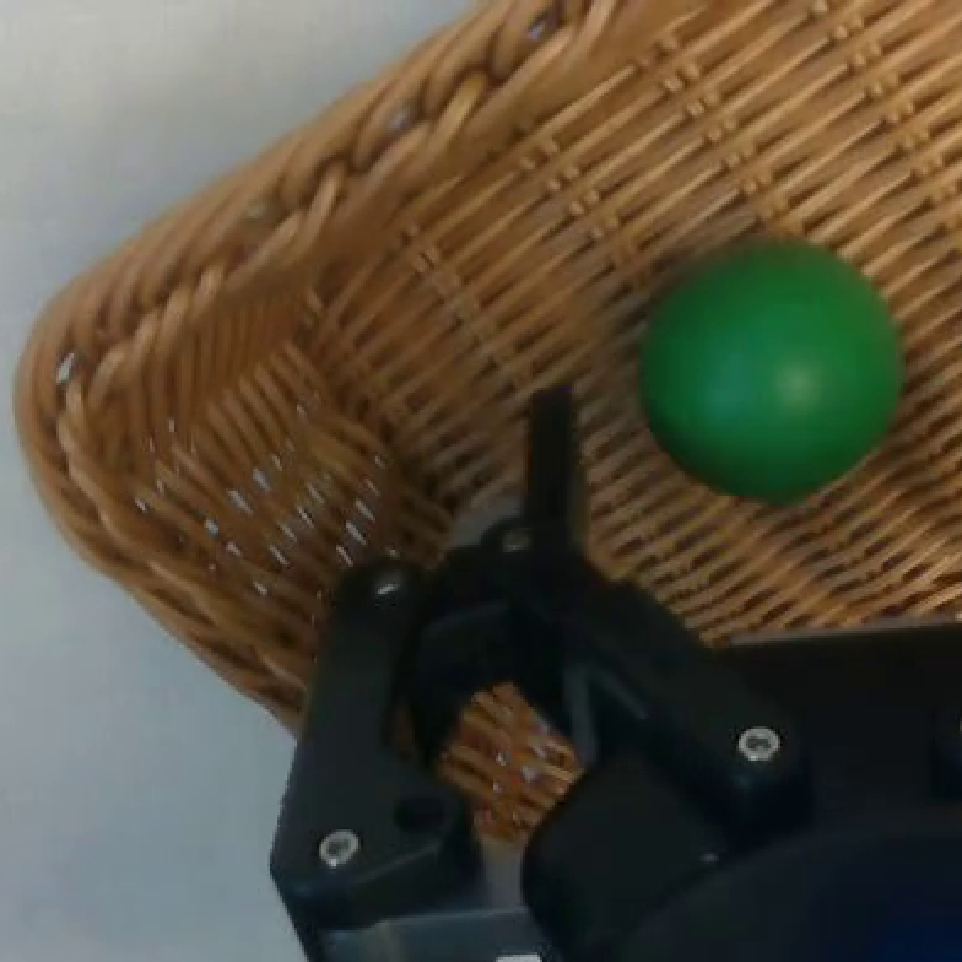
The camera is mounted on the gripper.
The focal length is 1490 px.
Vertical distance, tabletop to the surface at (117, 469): 6.3 cm
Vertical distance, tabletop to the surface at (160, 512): 5.9 cm
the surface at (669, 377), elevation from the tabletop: 5.2 cm
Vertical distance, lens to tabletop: 26.5 cm
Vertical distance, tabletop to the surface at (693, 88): 1.7 cm
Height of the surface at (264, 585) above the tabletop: 5.4 cm
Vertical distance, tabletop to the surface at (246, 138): 0.0 cm
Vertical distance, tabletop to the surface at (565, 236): 1.8 cm
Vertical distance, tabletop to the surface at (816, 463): 5.9 cm
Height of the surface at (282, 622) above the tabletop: 5.9 cm
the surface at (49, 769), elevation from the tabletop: 0.0 cm
